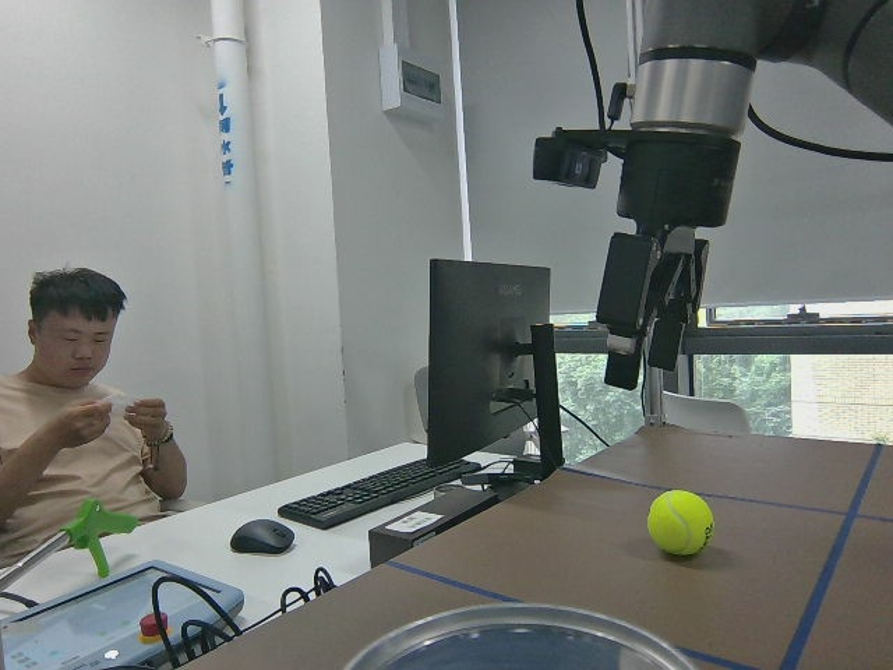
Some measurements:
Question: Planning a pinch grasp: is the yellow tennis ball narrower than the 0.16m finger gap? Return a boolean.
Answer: True

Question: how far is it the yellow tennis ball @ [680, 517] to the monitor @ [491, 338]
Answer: Estimated: 0.507m.

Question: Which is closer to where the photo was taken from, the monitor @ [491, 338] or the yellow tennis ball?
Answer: The yellow tennis ball is the nearer one.

